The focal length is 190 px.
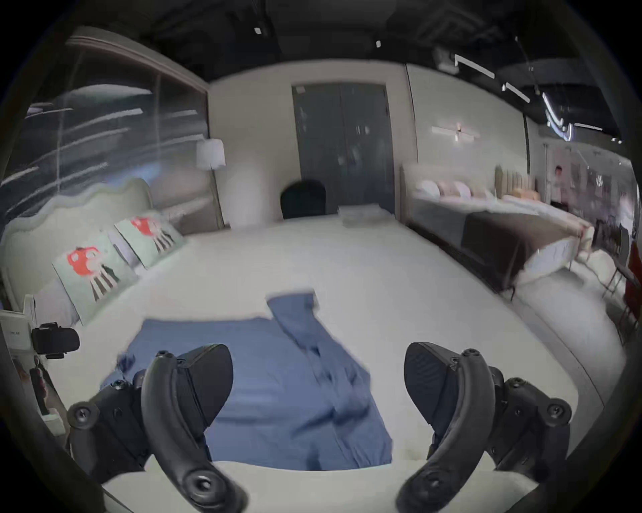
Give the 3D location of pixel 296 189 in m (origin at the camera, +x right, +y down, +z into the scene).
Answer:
(-0.259, -0.719, 1.905)

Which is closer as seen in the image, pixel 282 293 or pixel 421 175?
pixel 282 293

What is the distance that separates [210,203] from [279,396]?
111.85 inches

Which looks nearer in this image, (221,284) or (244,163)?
(221,284)

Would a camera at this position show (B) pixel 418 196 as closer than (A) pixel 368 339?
No

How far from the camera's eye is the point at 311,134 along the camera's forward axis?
2.376 m

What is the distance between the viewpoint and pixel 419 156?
8.195 feet

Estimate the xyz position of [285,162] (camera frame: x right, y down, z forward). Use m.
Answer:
(-0.514, -1.383, 2.514)

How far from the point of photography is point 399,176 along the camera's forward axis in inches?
105.11

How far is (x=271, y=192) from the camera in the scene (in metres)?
2.660

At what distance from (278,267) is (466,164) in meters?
3.747

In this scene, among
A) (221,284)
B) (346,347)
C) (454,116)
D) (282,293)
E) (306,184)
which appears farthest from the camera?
(454,116)

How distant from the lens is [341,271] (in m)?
0.595

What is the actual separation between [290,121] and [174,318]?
111.72 inches

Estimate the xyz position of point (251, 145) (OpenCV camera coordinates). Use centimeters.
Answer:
(-102.6, -164.4, 236.4)

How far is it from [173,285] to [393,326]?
30.08 inches

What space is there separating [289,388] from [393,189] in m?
3.068

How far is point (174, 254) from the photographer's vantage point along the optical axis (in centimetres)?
95.6

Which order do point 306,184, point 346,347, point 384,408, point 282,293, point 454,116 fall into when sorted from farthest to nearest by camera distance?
point 454,116 → point 306,184 → point 282,293 → point 346,347 → point 384,408

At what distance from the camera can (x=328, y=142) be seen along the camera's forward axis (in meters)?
2.439

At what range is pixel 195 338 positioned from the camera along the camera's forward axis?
34.9cm

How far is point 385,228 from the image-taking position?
3.155 feet

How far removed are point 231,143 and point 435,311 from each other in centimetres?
311.8
